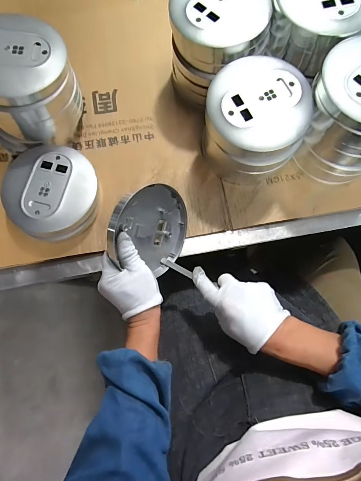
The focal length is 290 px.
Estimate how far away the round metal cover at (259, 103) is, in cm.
36.9
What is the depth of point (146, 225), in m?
0.40
